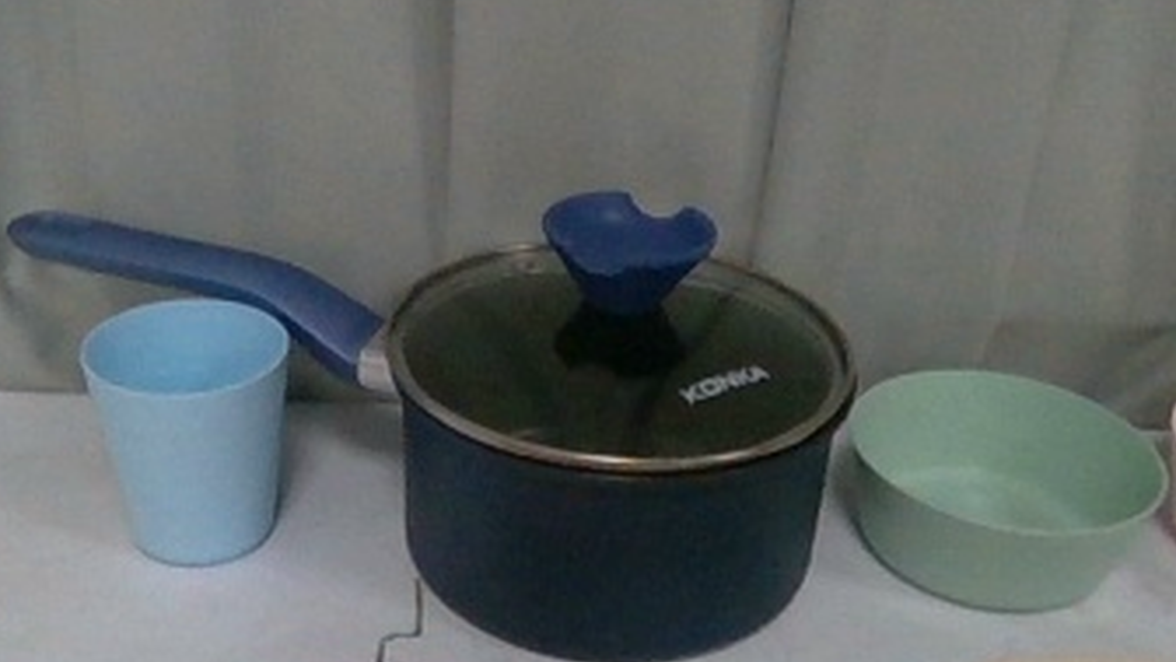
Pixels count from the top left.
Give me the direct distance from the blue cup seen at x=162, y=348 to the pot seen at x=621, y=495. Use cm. 20.0 cm
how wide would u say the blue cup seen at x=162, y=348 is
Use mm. 65 mm
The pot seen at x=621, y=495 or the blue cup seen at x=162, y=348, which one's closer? the pot
